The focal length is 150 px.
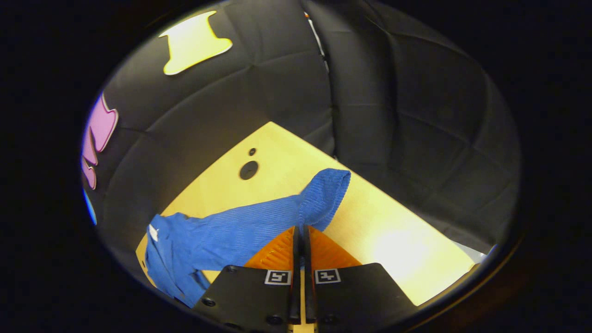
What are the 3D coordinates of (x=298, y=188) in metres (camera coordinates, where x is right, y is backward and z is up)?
(0.001, -0.238, -0.034)

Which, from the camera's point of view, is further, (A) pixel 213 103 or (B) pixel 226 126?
(B) pixel 226 126

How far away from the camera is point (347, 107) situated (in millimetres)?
468

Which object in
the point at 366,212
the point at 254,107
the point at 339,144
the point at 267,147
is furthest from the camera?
the point at 339,144

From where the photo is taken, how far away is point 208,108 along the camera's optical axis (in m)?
0.30

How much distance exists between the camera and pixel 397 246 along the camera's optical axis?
129 millimetres

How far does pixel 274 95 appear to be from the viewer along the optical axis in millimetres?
393

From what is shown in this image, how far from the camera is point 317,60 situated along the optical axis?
0.37 meters

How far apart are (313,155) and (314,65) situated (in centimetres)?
39.0

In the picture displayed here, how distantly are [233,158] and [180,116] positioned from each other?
0.662 feet

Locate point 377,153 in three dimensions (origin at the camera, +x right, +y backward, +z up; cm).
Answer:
(33.7, -55.1, 8.1)

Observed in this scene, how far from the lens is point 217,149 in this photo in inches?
15.70

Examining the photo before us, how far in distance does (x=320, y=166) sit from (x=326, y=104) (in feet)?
1.36

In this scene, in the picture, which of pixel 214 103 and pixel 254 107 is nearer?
pixel 214 103

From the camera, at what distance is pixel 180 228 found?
247 millimetres

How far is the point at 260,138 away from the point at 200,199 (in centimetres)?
24.1

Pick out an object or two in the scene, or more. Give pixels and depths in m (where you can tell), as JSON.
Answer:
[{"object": "sleeve", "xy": [259, 226], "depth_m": 0.206}, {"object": "table", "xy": [393, 231], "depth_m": 0.144}, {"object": "cuff", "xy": [326, 194]}]

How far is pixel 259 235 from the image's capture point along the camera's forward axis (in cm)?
19.3
